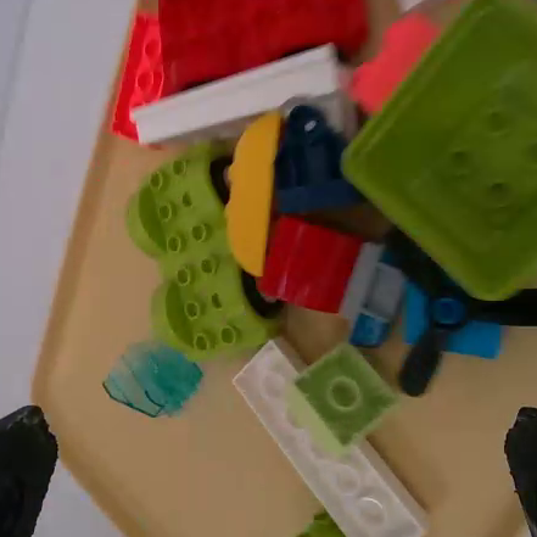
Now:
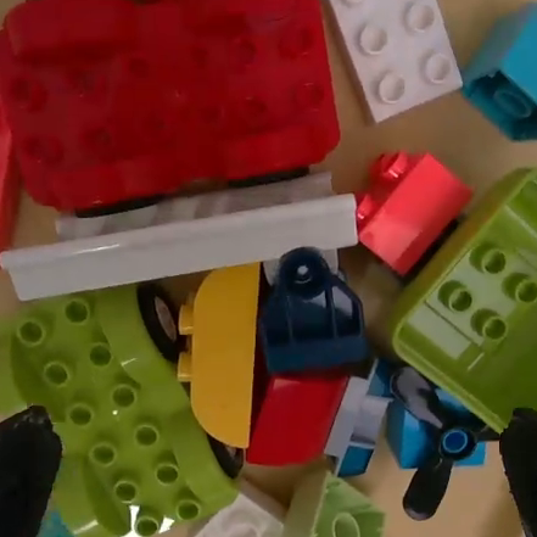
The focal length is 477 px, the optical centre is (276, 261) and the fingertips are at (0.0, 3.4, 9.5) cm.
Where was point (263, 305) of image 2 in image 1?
[279, 154]
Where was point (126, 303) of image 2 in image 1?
[204, 161]
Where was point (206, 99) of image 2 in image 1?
[267, 2]
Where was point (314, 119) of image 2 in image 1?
[334, 7]
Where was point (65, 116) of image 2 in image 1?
[185, 28]
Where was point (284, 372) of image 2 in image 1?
[290, 212]
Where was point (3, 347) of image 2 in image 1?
[140, 190]
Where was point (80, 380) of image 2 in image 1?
[176, 218]
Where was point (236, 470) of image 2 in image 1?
[268, 312]
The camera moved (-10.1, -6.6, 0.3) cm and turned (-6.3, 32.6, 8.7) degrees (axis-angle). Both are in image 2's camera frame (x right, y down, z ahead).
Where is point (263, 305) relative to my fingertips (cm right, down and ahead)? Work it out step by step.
In image 1: (279, 154)
Lens distortion: small
Without the rotation = (279, 154) rotated by (6.3, -32.6, -8.7) degrees = (-57, 94)
Parallax in x = -57 - 263 = -320 px
Pixels from centre = -57 - 276 = -333 px
Depth = (focal length * move right - pixels from centre * move ahead) / parallax = (477 * (-10.1) - (-333) * 0.3) / (-320) = (-4817.7 - (-99.9)) / (-320) = -4717.8 / (-320) = 14.7 cm
Right of the camera = (x - centre x) * depth / focal length = (263 - 276) * 14.7 / 477 = -0.4 cm
Down from the camera = (y - centre y) * depth / focal length = (305 - 261) * 14.7 / 477 = 1.4 cm
Offset = (right, down, depth) - fingertips = (-0.4, 1.4, 14.7) - (0.0, 3.4, 9.5) = (-0.4, -2.0, 5.2) cm
Between the fingers? no
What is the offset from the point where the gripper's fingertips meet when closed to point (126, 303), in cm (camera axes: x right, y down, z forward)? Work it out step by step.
In image 1: (204, 161)
Lens distortion: small
Without the rotation = (204, 161) rotated by (6.3, -32.6, -8.7) degrees = (-179, 103)
Parallax in x = -179 - 126 = -305 px
Pixels from centre = -179 - 276 = -455 px
Depth = (focal length * move right - pixels from centre * move ahead) / parallax = (477 * (-10.1) - (-455) * 0.3) / (-305) = (-4817.7 - (-136.5)) / (-305) = -4681.2 / (-305) = 15.3 cm
Right of the camera = (x - centre x) * depth / focal length = (126 - 276) * 15.3 / 477 = -4.8 cm
Down from the camera = (y - centre y) * depth / focal length = (303 - 261) * 15.3 / 477 = 1.3 cm
Offset = (right, down, depth) - fingertips = (-4.8, 1.3, 15.3) - (0.0, 3.4, 9.5) = (-4.8, -2.1, 5.8) cm
Between the fingers? no
